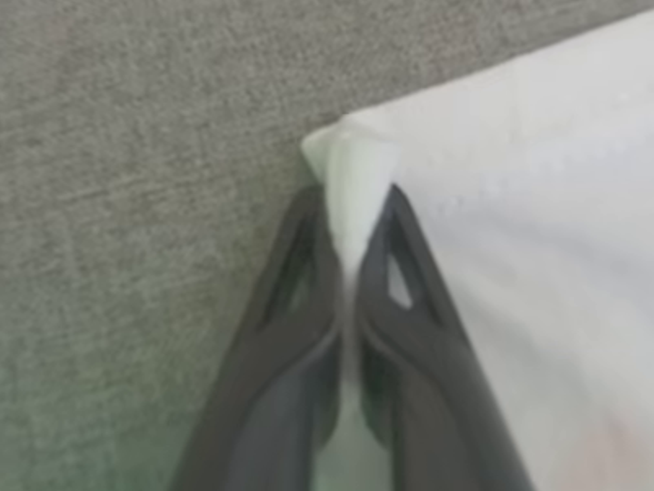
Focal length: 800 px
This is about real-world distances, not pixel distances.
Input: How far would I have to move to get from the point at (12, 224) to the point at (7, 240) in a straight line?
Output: 0.002 m
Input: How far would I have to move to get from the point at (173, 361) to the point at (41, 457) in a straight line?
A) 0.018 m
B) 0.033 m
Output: A
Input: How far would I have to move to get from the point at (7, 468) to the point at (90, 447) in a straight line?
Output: 0.010 m
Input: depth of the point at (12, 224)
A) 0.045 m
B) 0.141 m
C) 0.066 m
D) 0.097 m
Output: D
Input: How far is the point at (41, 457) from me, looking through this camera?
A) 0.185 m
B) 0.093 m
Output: B
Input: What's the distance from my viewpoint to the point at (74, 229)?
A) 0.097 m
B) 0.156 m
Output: A
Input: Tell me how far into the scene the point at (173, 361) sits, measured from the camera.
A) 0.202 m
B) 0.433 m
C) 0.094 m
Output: C
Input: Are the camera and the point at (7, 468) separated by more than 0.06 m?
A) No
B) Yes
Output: B
